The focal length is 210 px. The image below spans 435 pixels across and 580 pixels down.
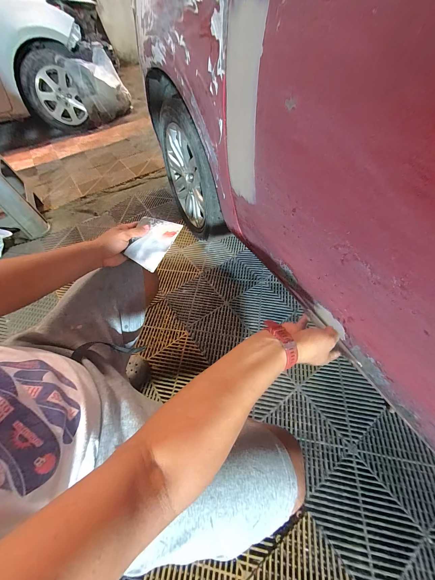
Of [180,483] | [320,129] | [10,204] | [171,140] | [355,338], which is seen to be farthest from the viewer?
[10,204]

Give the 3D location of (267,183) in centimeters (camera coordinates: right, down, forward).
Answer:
(10.4, -22.2, 43.4)

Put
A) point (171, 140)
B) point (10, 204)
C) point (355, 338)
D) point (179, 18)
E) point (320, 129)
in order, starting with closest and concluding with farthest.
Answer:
point (320, 129) < point (355, 338) < point (179, 18) < point (171, 140) < point (10, 204)

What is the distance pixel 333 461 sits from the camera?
0.58 metres

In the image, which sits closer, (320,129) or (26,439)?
(26,439)

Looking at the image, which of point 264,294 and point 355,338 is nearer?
point 355,338

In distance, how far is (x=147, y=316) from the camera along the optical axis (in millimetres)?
879

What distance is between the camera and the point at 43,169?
167.2 centimetres

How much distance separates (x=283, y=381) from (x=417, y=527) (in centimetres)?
42.3

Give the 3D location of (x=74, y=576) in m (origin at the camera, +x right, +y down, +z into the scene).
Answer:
(-0.090, 0.180, 0.131)

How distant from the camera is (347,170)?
0.28 m

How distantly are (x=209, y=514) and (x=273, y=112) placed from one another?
0.63m

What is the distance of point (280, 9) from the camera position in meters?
0.28

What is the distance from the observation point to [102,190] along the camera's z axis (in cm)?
147.7

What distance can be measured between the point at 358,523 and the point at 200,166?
1.09 meters

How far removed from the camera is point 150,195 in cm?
132.0

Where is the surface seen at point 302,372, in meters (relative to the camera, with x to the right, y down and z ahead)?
(0.294, 0.285, 0.719)

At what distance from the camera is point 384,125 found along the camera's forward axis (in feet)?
0.75

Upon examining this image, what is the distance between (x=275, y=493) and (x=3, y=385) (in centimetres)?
40.2

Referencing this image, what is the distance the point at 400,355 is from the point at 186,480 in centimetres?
33.9

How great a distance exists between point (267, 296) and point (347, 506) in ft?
2.13

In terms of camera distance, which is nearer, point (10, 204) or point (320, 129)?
point (320, 129)

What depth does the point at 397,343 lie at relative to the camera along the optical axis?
0.31 meters
